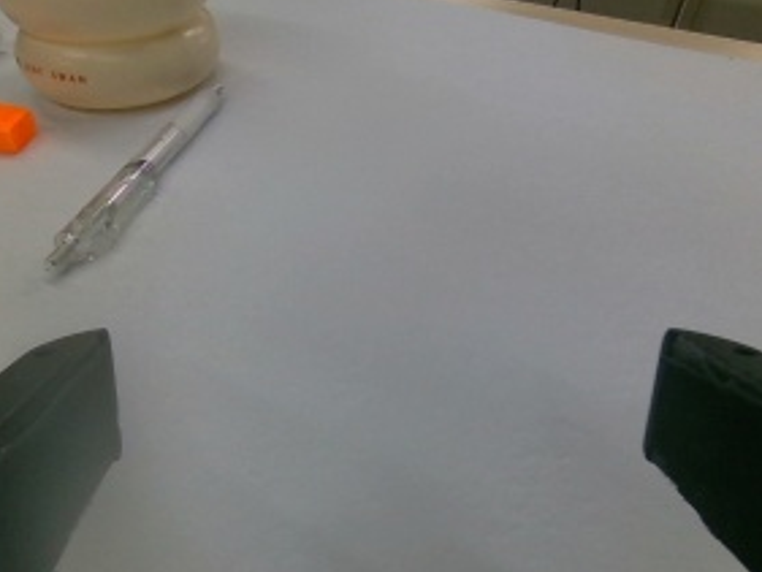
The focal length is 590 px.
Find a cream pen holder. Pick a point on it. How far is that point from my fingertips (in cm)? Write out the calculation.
Where the fingertips would meet: at (373, 348), depth ≈ 11.2 cm
Cream pen holder: at (117, 47), depth ≈ 26.7 cm
Ahead = object depth − fingertip depth = 26.7 − 11.2 = 15.5 cm
Right of the fingertips ≈ -10.4 cm
Down from the fingertips ≈ -12.8 cm
Distance = √(ahead² + right² + down²) = √(15.5² + (-10.4)² + (-12.8)²) = 22.6 cm
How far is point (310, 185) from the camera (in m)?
0.238
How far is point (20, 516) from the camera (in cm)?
6.3
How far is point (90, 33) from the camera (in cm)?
25.8
